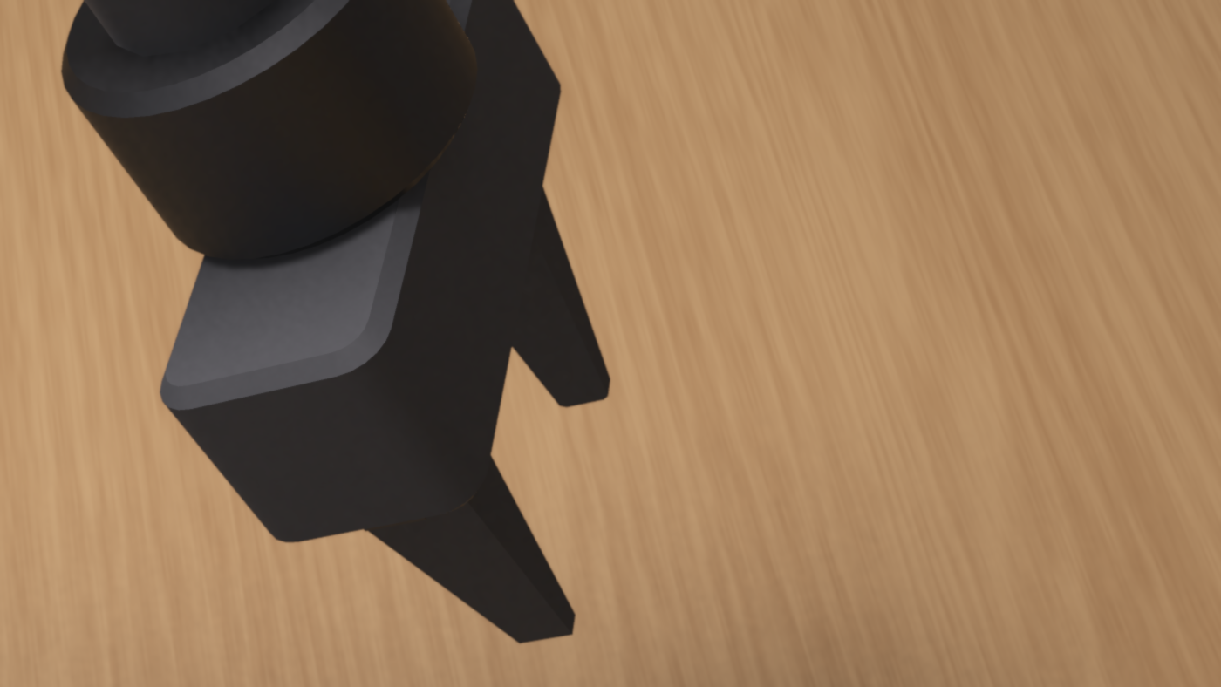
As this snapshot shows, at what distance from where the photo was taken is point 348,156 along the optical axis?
38.1 cm

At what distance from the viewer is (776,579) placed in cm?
73.9

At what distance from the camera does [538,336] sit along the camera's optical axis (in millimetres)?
494

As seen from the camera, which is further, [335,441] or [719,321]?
[719,321]

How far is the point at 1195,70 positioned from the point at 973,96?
0.09m

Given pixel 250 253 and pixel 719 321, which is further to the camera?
pixel 719 321

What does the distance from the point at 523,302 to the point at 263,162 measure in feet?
0.39

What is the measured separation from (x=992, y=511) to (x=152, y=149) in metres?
0.43

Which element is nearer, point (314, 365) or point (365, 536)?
point (314, 365)

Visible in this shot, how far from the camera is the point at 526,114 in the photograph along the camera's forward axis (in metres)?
0.45

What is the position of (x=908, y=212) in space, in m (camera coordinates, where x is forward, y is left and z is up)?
(0.816, -0.110, 0.049)

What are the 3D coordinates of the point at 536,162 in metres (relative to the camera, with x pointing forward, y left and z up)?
(0.449, 0.015, 0.037)

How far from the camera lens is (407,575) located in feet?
2.44

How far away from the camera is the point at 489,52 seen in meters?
0.44

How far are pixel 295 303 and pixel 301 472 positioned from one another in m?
0.03

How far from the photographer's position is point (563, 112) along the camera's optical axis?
0.84m

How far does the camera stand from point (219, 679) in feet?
2.38

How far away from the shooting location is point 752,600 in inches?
28.95

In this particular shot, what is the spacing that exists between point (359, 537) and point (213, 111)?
397 mm

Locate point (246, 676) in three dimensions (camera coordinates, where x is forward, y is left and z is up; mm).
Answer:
(726, 120, -110)

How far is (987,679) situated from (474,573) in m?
0.32
